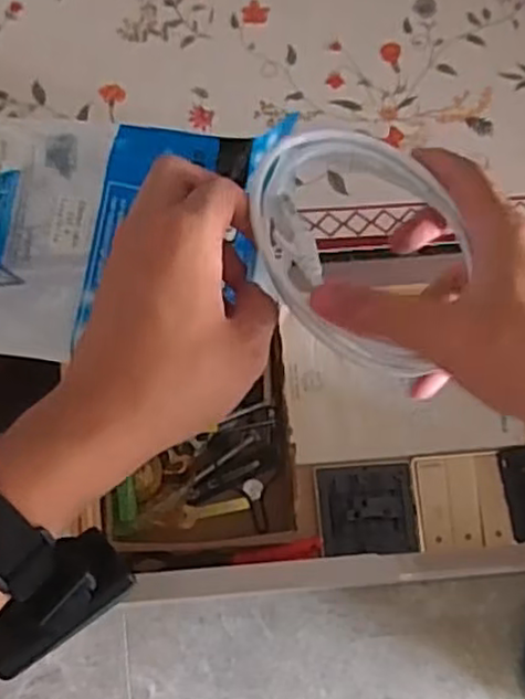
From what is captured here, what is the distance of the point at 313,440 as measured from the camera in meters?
0.65

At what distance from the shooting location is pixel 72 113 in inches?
18.98

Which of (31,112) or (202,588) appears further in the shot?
(202,588)

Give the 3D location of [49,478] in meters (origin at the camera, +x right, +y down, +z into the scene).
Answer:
(-0.079, 0.049, 0.276)

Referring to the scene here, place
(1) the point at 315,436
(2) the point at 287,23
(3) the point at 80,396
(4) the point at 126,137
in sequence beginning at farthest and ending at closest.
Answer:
(1) the point at 315,436, (2) the point at 287,23, (4) the point at 126,137, (3) the point at 80,396

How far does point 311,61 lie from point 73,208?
17.6 cm

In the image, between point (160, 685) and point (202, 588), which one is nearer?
point (202, 588)

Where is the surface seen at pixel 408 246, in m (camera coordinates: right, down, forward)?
(0.080, -0.052, 0.424)

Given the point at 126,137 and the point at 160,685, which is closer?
the point at 126,137

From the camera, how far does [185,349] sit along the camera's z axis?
0.31 meters

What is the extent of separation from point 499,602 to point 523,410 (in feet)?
1.83

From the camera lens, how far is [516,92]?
499 millimetres

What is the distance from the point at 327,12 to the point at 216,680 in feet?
2.03

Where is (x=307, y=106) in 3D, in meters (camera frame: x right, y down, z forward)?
(0.028, -0.141, 0.491)

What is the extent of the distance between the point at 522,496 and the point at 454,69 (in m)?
0.34

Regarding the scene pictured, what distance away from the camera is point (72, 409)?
30.0 centimetres

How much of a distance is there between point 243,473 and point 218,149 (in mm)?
283

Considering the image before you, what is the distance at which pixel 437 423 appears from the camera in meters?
0.67

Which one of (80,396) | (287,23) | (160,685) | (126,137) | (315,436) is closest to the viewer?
(80,396)

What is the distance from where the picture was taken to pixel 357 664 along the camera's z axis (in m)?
0.77

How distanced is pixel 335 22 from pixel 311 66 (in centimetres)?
3.4

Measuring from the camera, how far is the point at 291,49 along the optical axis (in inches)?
19.79

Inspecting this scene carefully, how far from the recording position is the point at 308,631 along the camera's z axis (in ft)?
2.54
